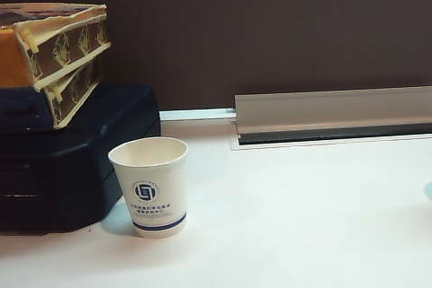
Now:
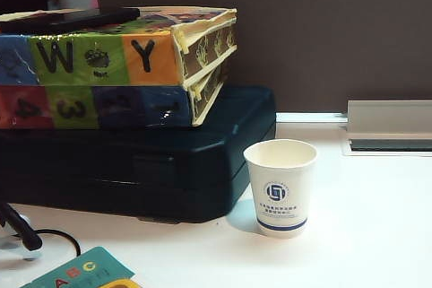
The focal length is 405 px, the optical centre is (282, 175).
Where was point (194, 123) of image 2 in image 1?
[55, 126]
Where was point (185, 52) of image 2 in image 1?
[35, 51]
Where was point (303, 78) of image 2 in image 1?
[188, 75]
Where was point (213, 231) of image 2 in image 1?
[84, 238]
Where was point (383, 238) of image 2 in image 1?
[260, 226]
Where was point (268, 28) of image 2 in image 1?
[145, 24]
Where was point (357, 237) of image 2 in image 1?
[235, 228]
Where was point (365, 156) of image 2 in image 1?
[253, 149]
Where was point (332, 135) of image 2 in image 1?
[222, 130]
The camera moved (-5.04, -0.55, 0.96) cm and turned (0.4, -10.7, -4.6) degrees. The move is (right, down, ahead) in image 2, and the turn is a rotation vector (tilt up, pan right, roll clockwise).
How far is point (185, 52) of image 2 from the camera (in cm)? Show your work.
Match in image 1: (35, 51)
Lens distortion: small
Without the rotation = (35, 51) rotated by (-0.4, 10.7, 4.6) degrees = (139, 50)
Parallax in x = 139 − 185 = -46 px
Pixels from centre = 139 − 282 = -143 px
Depth = (focal length × move right − pixels from centre × move ahead) / parallax = (405 × (-5.04) − (-143) × 0.96) / (-46) = (-2041.2 − (-137.28)) / (-46) = -1903.92 / (-46) = 41.4 cm
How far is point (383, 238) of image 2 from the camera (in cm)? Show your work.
Match in image 1: (260, 226)
Lens distortion: small
Without the rotation = (260, 226) rotated by (-0.4, 10.7, 4.6) degrees = (332, 230)
Parallax in x = 332 − 383 = -51 px
Pixels from centre = 332 − 282 = 50 px
Depth = (focal length × move right − pixels from centre × move ahead) / parallax = (405 × (-5.04) − 50 × 0.96) / (-51) = (-2041.2 − 48) / (-51) = -2089.2 / (-51) = 41.0 cm
